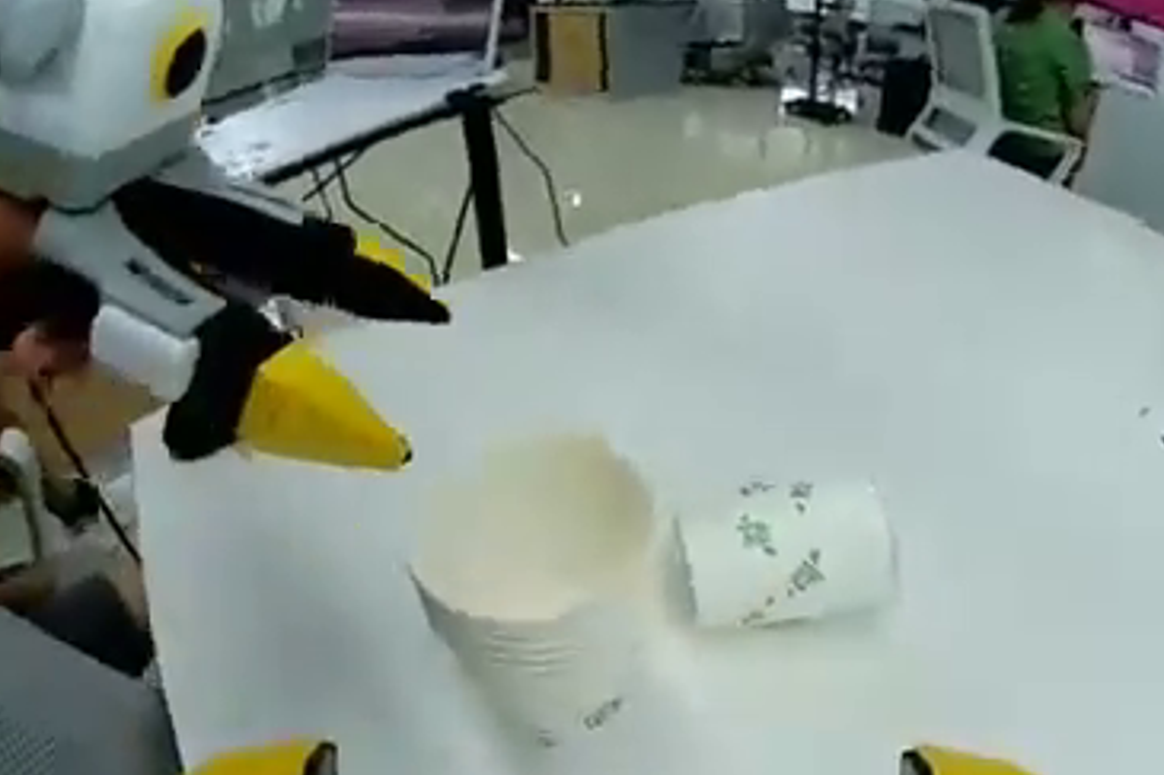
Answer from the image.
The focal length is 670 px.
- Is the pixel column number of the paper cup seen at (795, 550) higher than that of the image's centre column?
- Yes
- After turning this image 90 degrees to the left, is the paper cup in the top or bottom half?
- Top
